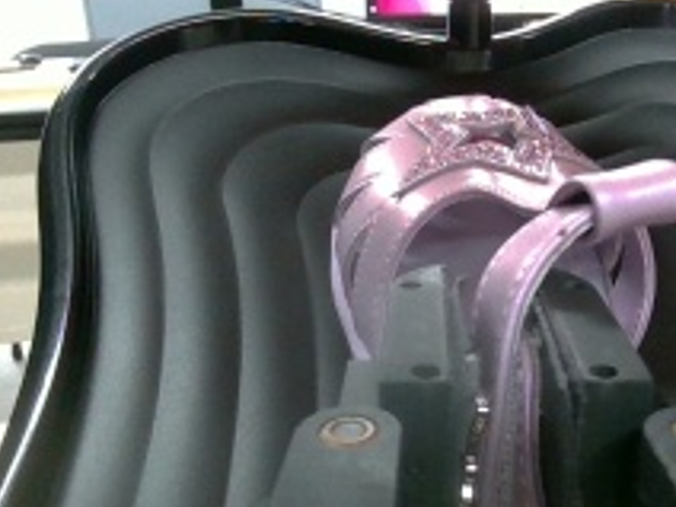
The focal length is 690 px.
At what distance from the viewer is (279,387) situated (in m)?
0.17

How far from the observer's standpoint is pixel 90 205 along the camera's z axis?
8.50 inches

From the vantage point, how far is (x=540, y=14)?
160.2cm

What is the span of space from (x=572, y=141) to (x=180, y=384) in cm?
15.2

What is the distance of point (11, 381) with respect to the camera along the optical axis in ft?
5.42

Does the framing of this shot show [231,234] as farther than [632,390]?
Yes

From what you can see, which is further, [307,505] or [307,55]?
[307,55]

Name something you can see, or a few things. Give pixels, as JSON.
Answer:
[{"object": "sandal", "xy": [463, 186]}]

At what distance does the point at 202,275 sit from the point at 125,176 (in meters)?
0.05

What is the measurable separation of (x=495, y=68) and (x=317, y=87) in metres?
0.07

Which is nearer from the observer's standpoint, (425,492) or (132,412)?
(425,492)

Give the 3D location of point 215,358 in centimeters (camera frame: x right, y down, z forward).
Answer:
(-3.0, 2.7, 17.9)

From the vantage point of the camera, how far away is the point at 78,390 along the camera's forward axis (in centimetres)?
17.1

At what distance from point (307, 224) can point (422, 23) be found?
5.034ft

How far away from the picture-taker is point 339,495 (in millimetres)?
62

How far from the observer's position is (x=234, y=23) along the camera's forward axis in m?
0.26

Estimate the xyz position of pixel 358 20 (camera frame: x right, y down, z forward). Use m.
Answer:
(0.008, -0.085, 0.257)

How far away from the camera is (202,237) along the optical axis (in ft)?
0.68
